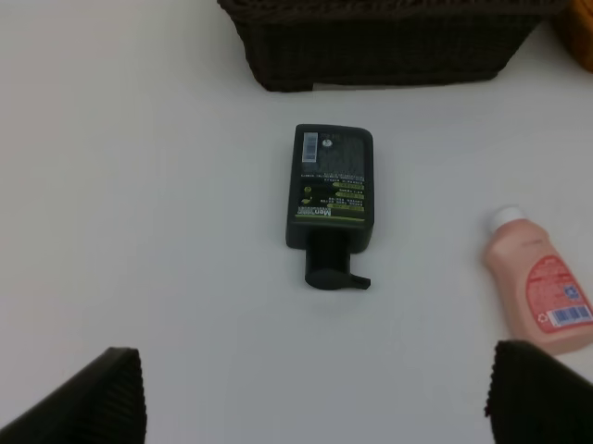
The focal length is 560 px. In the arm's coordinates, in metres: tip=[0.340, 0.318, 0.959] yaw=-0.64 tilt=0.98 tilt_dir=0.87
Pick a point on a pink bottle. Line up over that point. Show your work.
Pink bottle: at (548, 310)
Going straight down, the gripper lands: below the picture
Error right in the picture ≈ 0.179 m
Error up in the picture ≈ 0.115 m
Picture right, in the arm's axes = (cos(yaw), sin(yaw)) = (cos(-0.64), sin(-0.64)) = (0.802, -0.597)
Picture up, in the arm's axes = (-sin(yaw), cos(yaw)) = (0.597, 0.802)
Move = error right × picture right + error up × picture up = 0.179 × (0.802, -0.597) + 0.115 × (0.597, 0.802) = (0.212, -0.015) m
Goal = tip + move = (0.340, 0.318) + (0.212, -0.015) = (0.552, 0.303) m
Length of the move = √(0.212² + (-0.015)²) = 0.213 m
Lined up to begin with (within 0.02 m)? 0.213 ≥ 0.02, so no
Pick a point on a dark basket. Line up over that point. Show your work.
Dark basket: at (303, 43)
Going straight down, the gripper lands: below the picture
Error right in the picture ≈ 0.017 m
Error up in the picture ≈ 0.342 m
Picture right, in the arm's axes = (cos(yaw), sin(yaw)) = (cos(-0.64), sin(-0.64)) = (0.802, -0.597)
Picture up, in the arm's axes = (-sin(yaw), cos(yaw)) = (0.597, 0.802)
Move = error right × picture right + error up × picture up = 0.017 × (0.802, -0.597) + 0.342 × (0.597, 0.802) = (0.218, 0.264) m
Goal = tip + move = (0.340, 0.318) + (0.218, 0.264) = (0.558, 0.582) m
Length of the move = √(0.218² + 0.264²) = 0.342 m
Lined up to begin with (within 0.02 m)? 0.342 ≥ 0.02, so no
